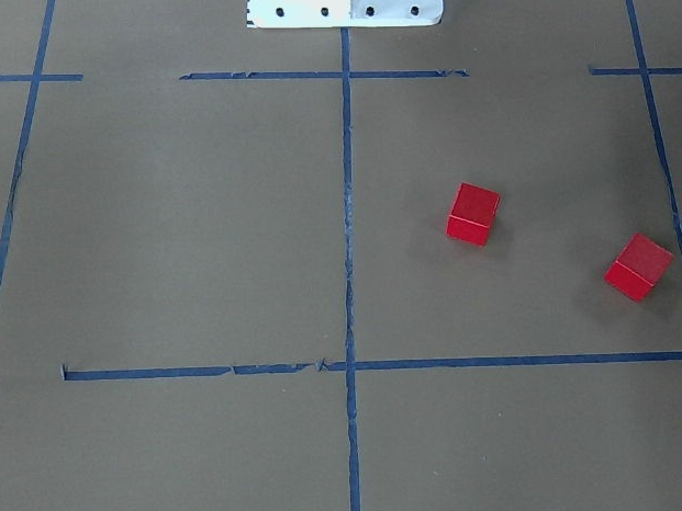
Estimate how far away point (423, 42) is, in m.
1.025
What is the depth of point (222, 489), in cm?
77.7
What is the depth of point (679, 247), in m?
0.915
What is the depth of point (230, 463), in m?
0.787
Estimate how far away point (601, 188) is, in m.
0.949
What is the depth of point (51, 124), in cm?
95.0
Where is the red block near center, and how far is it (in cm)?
(472, 215), 86.3 cm
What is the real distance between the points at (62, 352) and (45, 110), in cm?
33.1
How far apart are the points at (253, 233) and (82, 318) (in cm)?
21.1
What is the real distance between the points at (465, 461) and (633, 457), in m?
0.181
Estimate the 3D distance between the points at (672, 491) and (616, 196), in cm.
35.7
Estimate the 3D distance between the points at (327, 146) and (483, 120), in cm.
20.4
